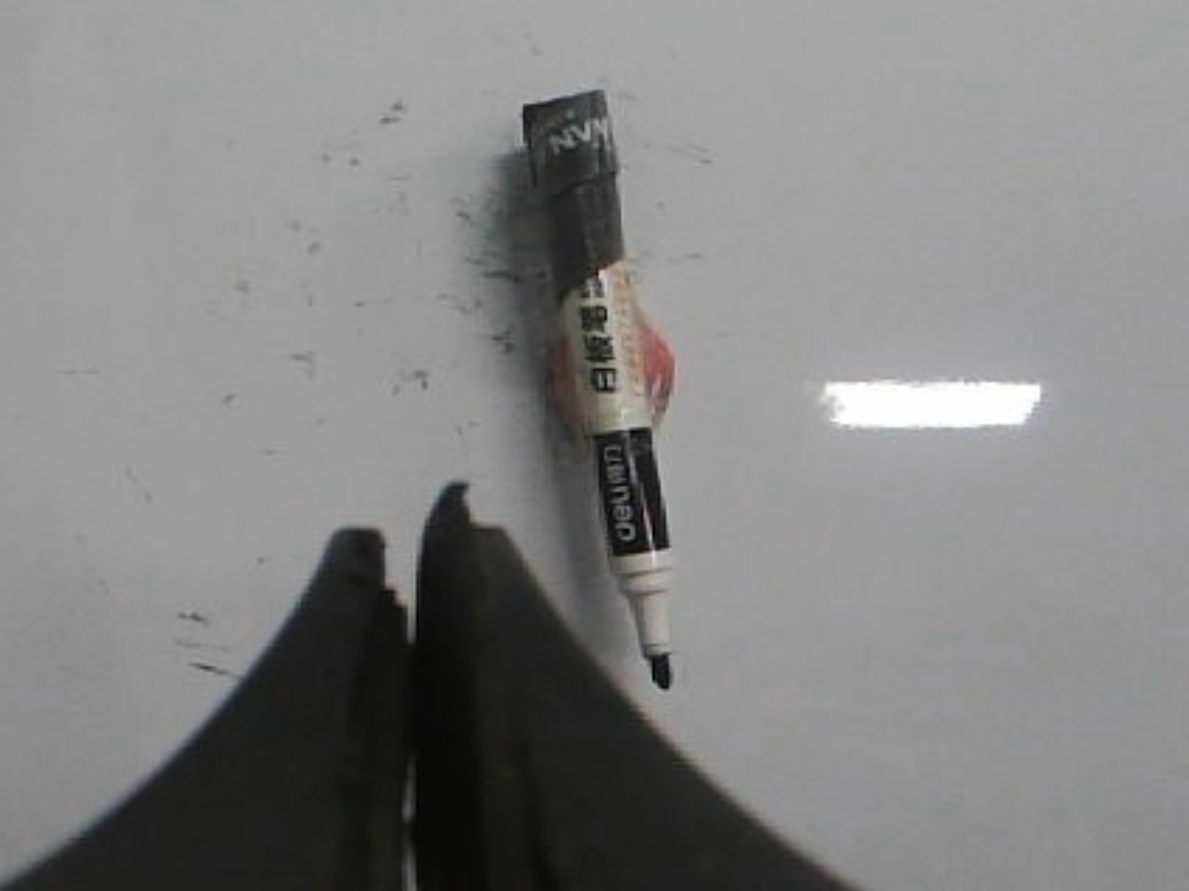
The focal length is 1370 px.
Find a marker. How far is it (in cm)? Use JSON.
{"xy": [614, 366], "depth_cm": 31.9}
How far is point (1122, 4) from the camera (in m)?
0.351
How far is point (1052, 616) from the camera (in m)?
0.336
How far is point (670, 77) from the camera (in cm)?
35.3
